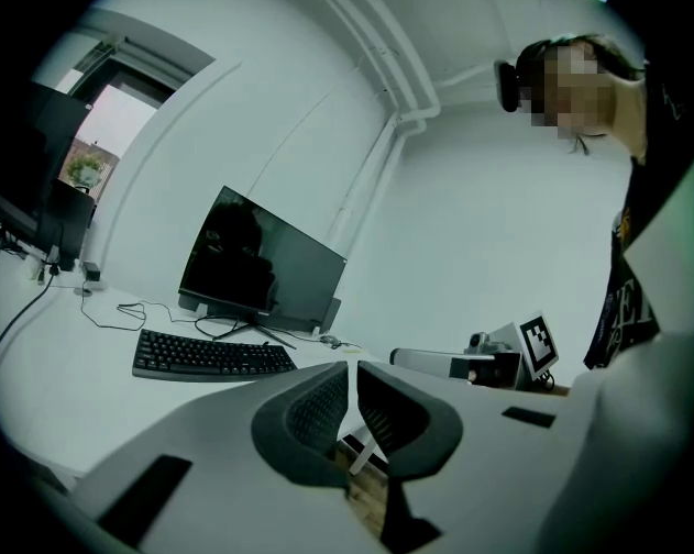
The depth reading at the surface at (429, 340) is eighty-seven centimetres.
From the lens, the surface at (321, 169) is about ninety centimetres away.
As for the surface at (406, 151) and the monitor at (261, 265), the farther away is the surface at (406, 151).
